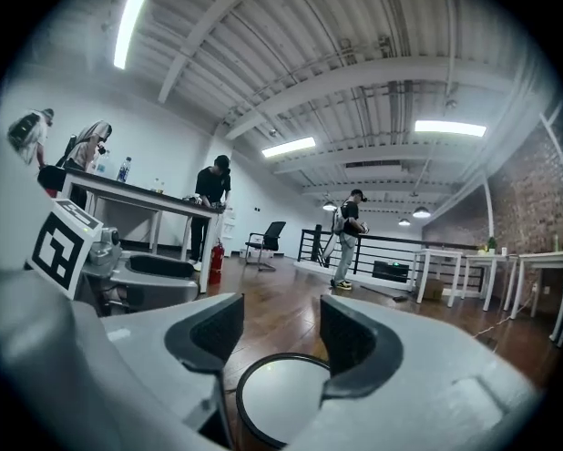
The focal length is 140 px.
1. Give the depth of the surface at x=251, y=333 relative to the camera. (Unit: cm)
68.9 centimeters.
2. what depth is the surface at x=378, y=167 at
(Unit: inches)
107.0 inches.
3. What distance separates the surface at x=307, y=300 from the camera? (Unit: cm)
134.3 centimeters.
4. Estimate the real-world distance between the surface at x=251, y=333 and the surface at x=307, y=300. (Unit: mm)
811 millimeters.
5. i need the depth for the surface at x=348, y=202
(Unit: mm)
1917 millimeters.
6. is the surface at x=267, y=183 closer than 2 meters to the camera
No.
